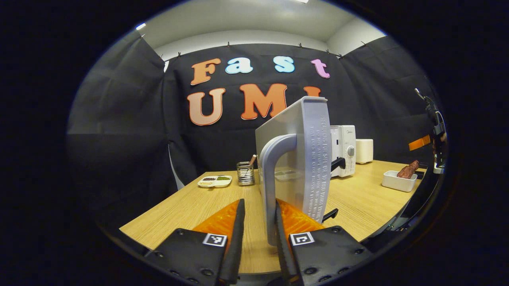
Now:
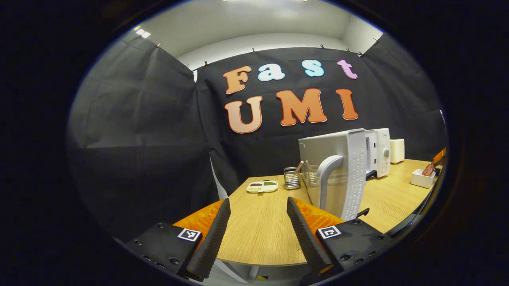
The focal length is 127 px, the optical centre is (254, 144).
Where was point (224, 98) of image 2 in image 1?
[188, 89]
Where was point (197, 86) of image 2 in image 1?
[165, 77]
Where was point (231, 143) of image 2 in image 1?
[190, 136]
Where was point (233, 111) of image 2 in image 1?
[195, 102]
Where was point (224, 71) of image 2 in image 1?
[194, 63]
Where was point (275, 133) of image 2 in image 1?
[235, 127]
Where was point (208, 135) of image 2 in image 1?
[168, 126]
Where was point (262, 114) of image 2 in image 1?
[223, 107]
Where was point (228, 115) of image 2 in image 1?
[189, 106]
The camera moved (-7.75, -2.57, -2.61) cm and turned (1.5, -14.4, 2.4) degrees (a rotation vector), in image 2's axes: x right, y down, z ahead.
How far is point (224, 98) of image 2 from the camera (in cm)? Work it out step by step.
Match in image 1: (188, 89)
Lens distortion: too large to triangulate
Depth: about 101.6 cm
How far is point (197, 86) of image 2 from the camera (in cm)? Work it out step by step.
Match in image 1: (165, 77)
Lens distortion: too large to triangulate
Depth: about 105.4 cm
